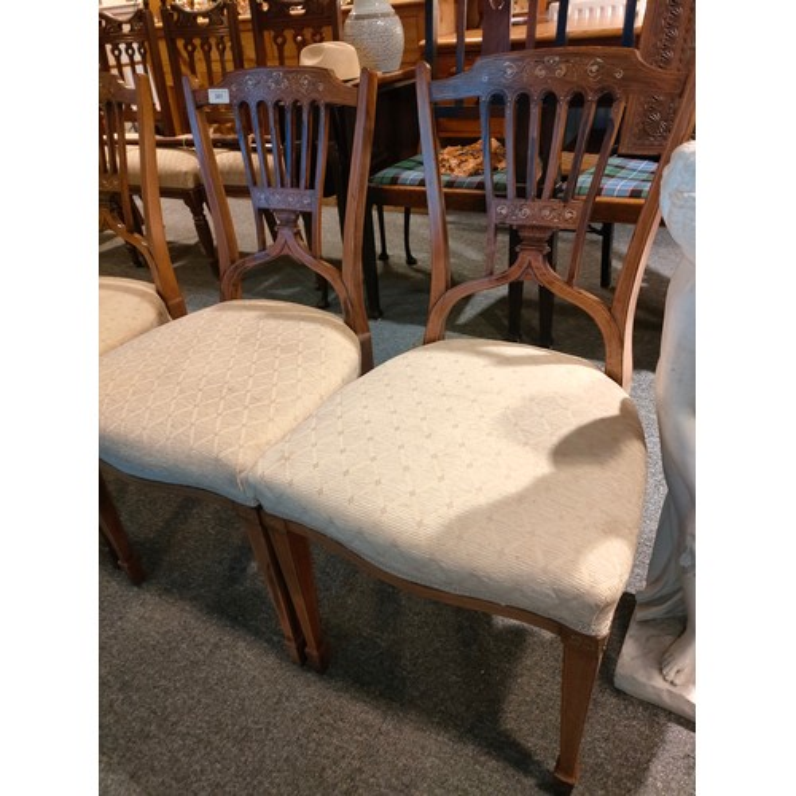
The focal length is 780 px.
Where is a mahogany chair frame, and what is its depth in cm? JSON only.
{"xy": [529, 265], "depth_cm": 117.4}
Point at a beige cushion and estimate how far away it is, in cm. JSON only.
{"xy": [475, 476], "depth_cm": 93.9}
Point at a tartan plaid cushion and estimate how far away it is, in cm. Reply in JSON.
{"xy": [417, 175], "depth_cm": 196.9}
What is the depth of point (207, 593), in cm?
134.9
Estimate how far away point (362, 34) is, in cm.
195.4
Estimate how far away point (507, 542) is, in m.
0.871
